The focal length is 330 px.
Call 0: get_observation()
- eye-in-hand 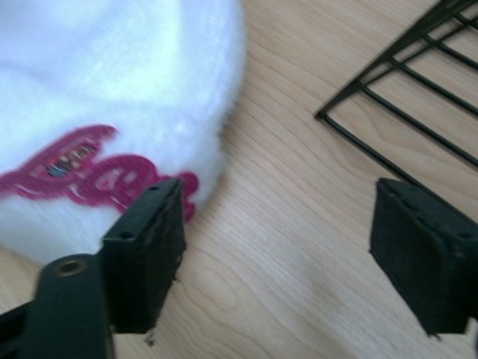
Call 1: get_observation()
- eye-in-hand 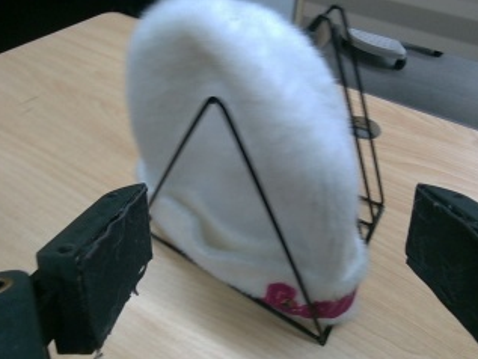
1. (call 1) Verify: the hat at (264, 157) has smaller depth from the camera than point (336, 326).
yes
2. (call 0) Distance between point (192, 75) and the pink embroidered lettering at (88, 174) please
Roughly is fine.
7 centimetres
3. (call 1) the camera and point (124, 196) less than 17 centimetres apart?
yes
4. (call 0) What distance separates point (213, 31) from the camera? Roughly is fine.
17 centimetres
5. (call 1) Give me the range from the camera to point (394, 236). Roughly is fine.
31 centimetres
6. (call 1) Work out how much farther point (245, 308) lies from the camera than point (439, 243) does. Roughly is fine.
18 centimetres
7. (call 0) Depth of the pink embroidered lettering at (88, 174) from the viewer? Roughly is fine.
14 centimetres
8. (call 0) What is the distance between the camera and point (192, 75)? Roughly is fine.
17 centimetres
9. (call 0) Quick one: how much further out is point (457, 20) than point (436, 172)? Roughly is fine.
5 centimetres
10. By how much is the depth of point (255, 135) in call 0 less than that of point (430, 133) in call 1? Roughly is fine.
24 centimetres
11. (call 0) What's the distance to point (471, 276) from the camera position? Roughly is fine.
7 centimetres
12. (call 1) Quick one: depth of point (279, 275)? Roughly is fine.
22 centimetres
